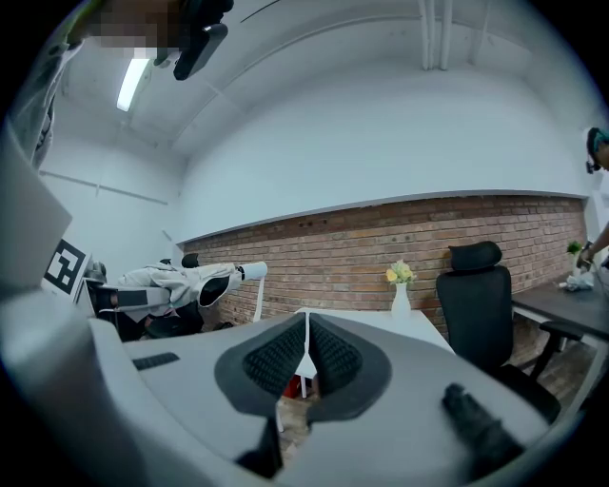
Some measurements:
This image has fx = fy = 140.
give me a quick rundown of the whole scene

Fisheye view of an office-like room with a white upper wall and a brick lower section. Dark gripper jaws are in the foreground over a pale surface, with a vase of flowers and an office chair further back. People are partly visible at the edges, and there's a lit ceiling light at upper left.

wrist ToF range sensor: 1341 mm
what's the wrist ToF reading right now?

The wrist ToF sensor reads 1341 mm.

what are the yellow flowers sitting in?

The yellow flowers are in a white vase.

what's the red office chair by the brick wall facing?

That chair is black, not red.

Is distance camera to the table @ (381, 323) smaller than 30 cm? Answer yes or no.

no

